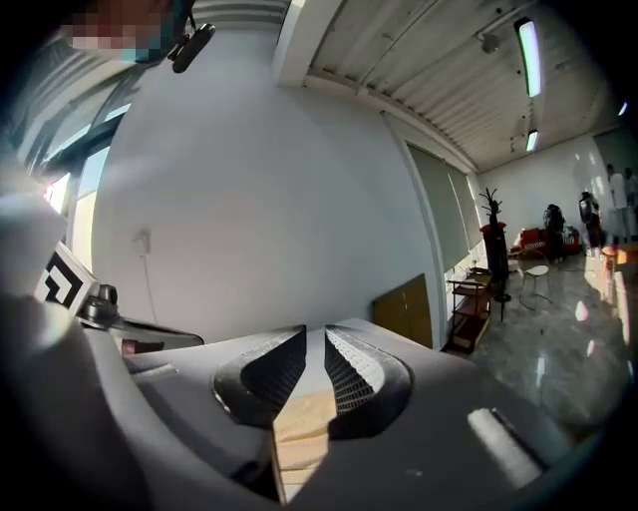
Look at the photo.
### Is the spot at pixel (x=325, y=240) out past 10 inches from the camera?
yes

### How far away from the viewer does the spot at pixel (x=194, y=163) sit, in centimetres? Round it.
56 centimetres

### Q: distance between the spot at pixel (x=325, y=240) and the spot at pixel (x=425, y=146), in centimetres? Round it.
250 centimetres

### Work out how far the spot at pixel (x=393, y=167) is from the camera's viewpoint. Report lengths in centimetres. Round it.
111 centimetres

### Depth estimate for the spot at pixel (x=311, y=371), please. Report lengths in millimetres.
322 millimetres

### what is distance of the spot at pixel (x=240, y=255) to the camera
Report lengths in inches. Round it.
24 inches

